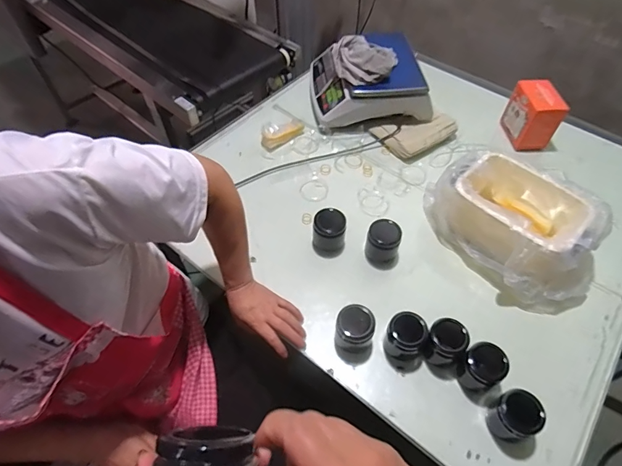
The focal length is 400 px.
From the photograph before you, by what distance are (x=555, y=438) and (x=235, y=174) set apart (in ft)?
2.72

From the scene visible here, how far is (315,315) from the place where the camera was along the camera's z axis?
78.0 centimetres

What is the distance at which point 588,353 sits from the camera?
2.344 ft

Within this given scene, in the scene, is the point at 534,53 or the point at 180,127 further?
the point at 534,53

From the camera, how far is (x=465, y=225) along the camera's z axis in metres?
0.80

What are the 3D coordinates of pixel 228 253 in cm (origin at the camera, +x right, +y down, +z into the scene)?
(-13.8, 3.4, 68.4)

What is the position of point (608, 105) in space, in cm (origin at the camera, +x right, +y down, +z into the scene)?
(103.4, -44.2, 136.4)

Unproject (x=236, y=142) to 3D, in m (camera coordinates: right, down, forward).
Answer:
(-0.190, -0.232, 1.034)

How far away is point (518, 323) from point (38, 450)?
0.89m

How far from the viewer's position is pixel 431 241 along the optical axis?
2.887ft

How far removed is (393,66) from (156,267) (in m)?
0.73

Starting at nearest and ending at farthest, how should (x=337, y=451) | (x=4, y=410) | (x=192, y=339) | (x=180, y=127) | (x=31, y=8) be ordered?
(x=337, y=451), (x=4, y=410), (x=192, y=339), (x=180, y=127), (x=31, y=8)

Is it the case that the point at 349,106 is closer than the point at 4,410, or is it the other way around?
the point at 4,410

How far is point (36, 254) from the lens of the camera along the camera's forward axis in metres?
0.41

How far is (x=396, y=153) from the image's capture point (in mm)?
1003

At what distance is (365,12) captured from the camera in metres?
1.73

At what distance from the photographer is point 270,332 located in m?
0.71

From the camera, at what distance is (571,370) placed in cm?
69.9

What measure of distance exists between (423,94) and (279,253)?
53.6cm

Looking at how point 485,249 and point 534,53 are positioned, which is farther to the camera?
point 534,53

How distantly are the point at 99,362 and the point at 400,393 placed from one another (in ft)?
1.53

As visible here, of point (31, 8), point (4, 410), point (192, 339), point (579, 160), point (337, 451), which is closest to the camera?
point (337, 451)

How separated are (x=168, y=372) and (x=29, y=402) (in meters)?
0.23
